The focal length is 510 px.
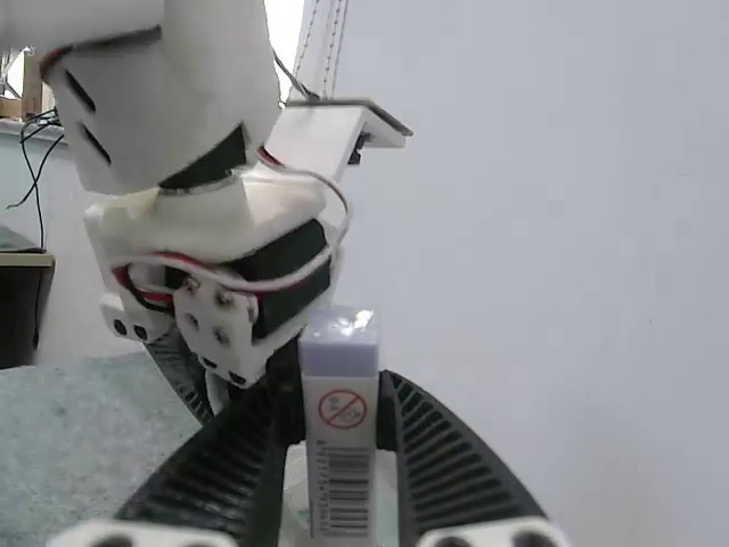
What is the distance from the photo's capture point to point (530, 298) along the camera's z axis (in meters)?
0.446

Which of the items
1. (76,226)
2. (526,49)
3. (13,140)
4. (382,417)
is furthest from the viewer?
(13,140)

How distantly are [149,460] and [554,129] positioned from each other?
1.411 feet

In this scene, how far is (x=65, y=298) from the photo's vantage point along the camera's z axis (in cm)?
105.8

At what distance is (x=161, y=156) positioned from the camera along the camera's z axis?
118 millimetres

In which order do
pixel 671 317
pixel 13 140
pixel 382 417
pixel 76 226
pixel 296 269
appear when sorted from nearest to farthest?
pixel 382 417
pixel 296 269
pixel 671 317
pixel 76 226
pixel 13 140

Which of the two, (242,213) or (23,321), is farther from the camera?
(23,321)

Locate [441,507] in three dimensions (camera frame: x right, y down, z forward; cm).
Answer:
(1.1, 3.8, 8.3)

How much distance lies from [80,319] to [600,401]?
0.971 m

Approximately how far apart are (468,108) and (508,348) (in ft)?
0.733

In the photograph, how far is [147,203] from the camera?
133 millimetres

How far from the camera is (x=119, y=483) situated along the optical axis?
381 mm

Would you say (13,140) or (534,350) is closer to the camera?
(534,350)

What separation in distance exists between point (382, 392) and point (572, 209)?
0.352m

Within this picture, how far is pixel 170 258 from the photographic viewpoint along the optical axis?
0.415 ft

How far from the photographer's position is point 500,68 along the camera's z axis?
460mm

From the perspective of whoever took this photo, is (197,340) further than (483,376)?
No

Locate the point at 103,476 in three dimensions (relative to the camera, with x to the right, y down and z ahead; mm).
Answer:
(-204, 151, 384)

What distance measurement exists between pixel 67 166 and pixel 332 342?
1138mm

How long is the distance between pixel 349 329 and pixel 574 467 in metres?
0.385

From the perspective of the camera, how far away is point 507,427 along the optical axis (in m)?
0.464

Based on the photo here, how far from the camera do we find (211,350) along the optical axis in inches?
5.47

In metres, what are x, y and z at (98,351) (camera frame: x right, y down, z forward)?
(-0.520, 0.145, 0.966)
